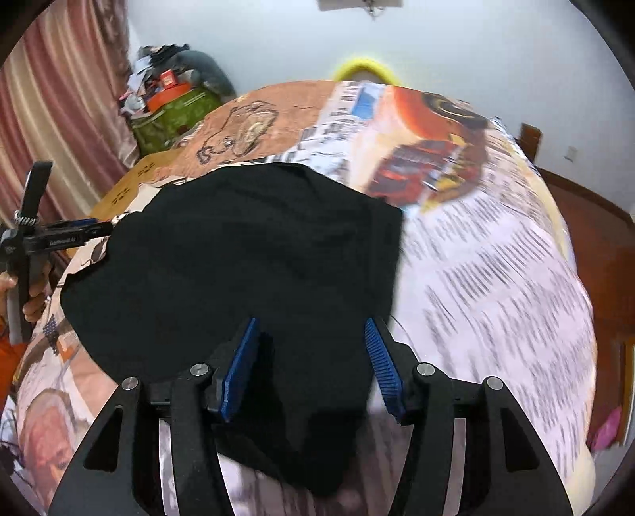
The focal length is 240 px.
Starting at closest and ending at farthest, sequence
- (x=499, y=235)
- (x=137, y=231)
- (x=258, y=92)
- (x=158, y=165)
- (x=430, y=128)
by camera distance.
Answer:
(x=499, y=235) → (x=137, y=231) → (x=430, y=128) → (x=258, y=92) → (x=158, y=165)

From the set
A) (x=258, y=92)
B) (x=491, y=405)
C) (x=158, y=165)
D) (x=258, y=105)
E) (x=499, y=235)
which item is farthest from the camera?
(x=158, y=165)

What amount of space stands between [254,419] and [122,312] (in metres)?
0.150

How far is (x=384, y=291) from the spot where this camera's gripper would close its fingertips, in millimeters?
48

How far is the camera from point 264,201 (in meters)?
0.189

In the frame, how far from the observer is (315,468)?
89 mm

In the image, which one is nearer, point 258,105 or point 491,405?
point 491,405

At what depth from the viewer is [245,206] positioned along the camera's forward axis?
0.189 meters

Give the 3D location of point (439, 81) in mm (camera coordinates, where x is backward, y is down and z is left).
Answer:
(-836, -898, -638)

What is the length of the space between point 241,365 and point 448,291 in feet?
0.392

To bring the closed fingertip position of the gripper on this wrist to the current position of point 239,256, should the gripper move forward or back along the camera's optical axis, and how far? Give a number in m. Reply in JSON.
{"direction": "forward", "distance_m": 0.035}

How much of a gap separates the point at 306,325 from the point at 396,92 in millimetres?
534

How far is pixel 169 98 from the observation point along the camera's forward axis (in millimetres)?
1029

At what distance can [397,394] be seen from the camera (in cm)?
6.5

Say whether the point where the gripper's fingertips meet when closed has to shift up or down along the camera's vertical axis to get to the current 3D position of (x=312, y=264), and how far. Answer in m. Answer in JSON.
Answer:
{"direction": "up", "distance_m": 0.036}

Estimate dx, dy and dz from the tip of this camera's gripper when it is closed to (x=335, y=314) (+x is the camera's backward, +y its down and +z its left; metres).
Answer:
(-0.003, -0.009, -0.013)

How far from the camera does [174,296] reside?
160 mm

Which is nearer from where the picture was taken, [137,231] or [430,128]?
[137,231]

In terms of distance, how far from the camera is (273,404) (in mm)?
108

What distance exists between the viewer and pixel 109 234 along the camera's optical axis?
0.792ft

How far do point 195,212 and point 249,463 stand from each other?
196 millimetres

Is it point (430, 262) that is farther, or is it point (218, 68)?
point (218, 68)

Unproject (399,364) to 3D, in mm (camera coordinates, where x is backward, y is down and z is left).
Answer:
(-76, 35, -31)

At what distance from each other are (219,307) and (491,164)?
35.8 cm

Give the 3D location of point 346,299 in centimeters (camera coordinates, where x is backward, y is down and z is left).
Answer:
(-13.6, 2.0, -2.0)

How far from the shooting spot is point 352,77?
1.003 m

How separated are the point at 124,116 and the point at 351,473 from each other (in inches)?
83.72
